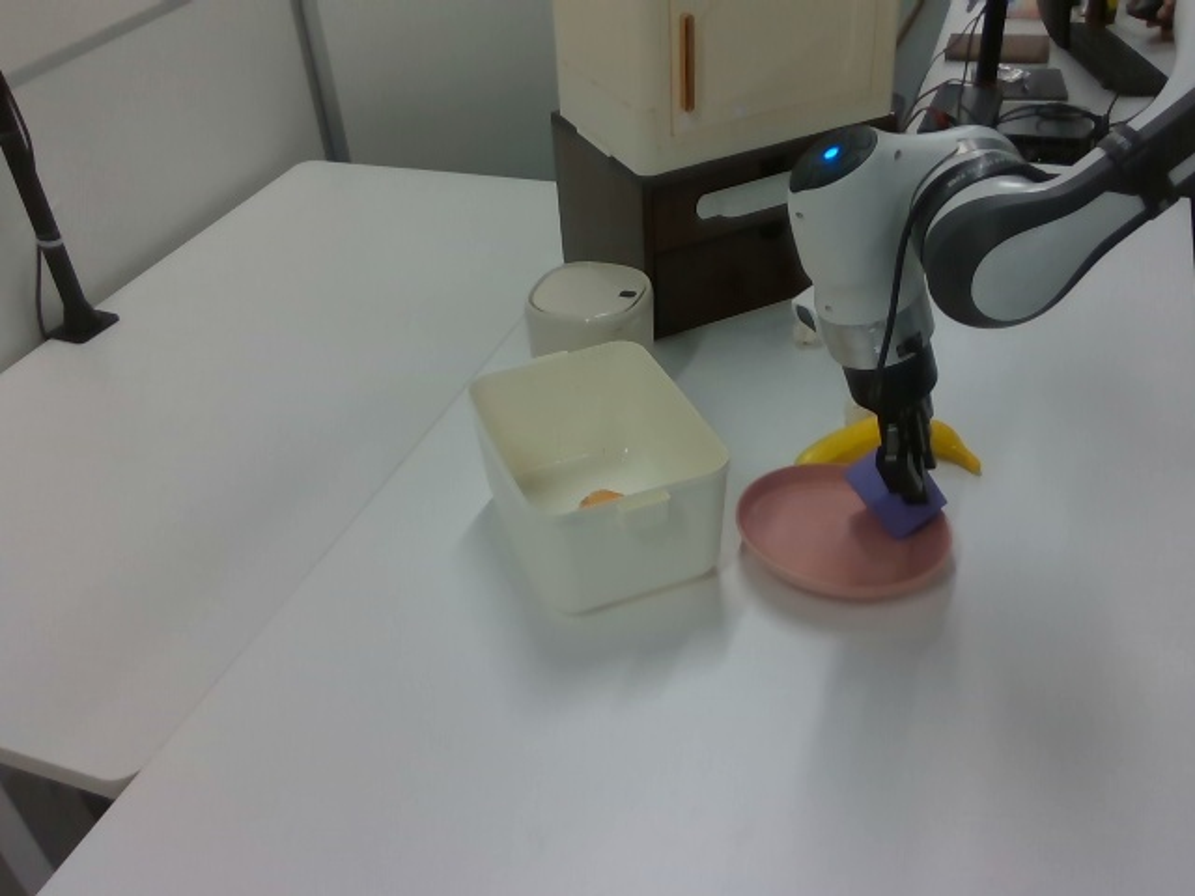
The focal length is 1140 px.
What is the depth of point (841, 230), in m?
0.837
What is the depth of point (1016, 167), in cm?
81.0
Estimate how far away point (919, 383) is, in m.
0.941
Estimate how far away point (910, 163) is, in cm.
83.3
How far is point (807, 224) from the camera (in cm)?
84.8
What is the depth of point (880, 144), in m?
0.825
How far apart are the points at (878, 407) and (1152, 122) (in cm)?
30.9
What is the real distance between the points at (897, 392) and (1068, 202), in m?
0.232
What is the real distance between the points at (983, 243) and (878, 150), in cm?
11.3
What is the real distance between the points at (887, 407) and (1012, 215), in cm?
23.4
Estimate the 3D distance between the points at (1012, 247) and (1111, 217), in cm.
6.9
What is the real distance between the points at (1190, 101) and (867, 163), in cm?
20.6
